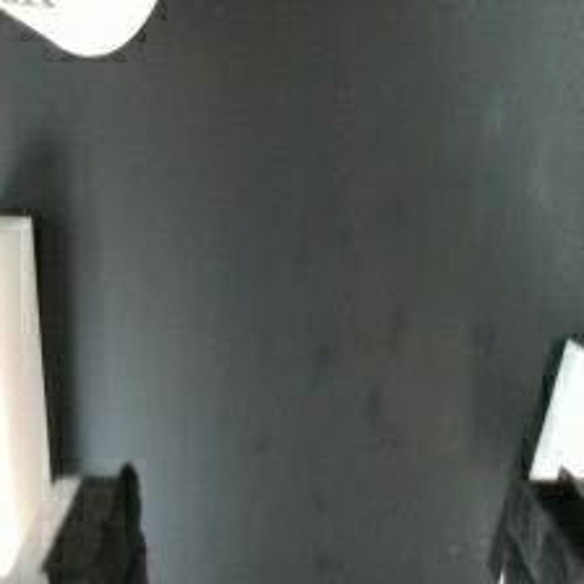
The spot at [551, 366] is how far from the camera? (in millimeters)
212 mm

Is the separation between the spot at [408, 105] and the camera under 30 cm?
Yes

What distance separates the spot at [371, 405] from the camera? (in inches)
8.5 in

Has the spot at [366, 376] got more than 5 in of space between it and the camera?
Yes

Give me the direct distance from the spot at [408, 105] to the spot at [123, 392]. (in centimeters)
16.6 cm

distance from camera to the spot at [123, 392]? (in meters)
0.218 m

